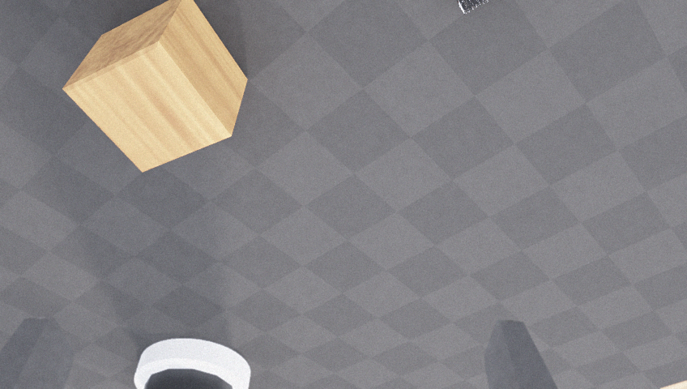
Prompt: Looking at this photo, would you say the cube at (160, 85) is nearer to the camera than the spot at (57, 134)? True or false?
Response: true

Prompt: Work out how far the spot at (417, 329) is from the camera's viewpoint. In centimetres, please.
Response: 40.7

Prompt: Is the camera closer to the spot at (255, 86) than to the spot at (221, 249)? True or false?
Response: true

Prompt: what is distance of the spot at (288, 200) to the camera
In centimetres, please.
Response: 31.9

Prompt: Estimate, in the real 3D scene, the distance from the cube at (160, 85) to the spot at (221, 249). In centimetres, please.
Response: 15.9

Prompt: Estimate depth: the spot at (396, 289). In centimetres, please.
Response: 37.5

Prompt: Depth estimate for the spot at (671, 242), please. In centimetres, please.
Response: 33.6

